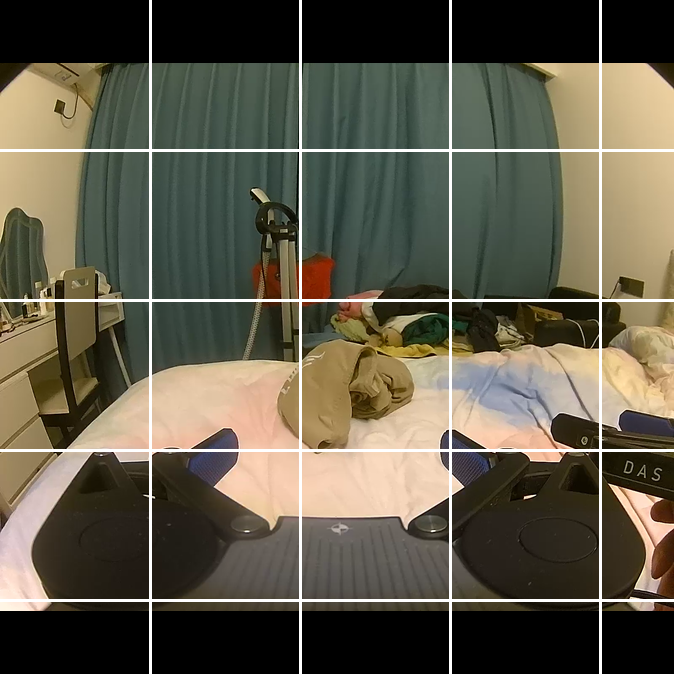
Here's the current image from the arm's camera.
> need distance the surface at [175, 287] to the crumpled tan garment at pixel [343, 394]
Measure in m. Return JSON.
{"estimate_m": 1.541}
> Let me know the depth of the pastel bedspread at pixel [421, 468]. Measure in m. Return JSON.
{"estimate_m": 0.368}
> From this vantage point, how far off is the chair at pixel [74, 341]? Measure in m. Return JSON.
{"estimate_m": 0.927}
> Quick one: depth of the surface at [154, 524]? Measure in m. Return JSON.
{"estimate_m": 0.051}
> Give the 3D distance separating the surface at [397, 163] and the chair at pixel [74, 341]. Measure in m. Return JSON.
{"estimate_m": 1.840}
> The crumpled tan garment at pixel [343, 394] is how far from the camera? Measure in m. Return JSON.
{"estimate_m": 0.446}
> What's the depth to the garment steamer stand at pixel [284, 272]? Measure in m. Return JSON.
{"estimate_m": 1.142}
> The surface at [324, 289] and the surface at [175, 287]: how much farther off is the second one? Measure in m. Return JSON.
{"estimate_m": 0.234}
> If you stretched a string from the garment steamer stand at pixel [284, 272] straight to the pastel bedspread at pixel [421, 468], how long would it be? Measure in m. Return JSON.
{"estimate_m": 0.943}
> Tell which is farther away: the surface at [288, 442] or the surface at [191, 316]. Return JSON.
{"estimate": "surface at [191, 316]"}
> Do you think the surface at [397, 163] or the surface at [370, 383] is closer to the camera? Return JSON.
{"estimate": "surface at [370, 383]"}
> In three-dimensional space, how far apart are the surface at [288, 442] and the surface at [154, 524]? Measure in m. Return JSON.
{"estimate_m": 0.398}
